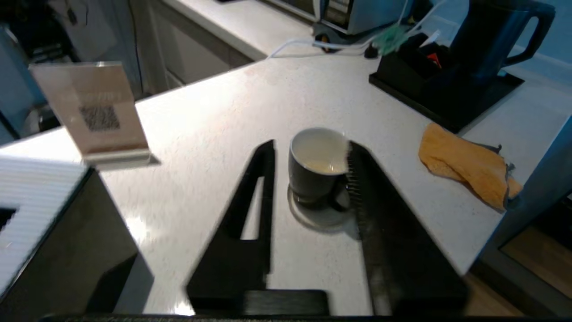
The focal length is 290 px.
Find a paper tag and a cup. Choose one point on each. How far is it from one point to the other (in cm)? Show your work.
Paper tag: at (86, 90), depth: about 38.6 cm
Cup: at (318, 144), depth: about 40.7 cm
Difference across the image: about 32.0 cm
Depth difference = 40.7 - 38.6 = 2.1 cm
Distance = sqrt(difference across the image^2 + depth difference^2) = sqrt(32.0^2 + 2.1^2) = 32.1 cm
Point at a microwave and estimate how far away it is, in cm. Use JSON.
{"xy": [352, 17], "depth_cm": 78.3}
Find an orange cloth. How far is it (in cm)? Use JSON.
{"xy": [456, 159], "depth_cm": 50.0}
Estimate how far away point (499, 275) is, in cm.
111.4
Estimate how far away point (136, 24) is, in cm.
153.5
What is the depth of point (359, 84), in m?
0.69
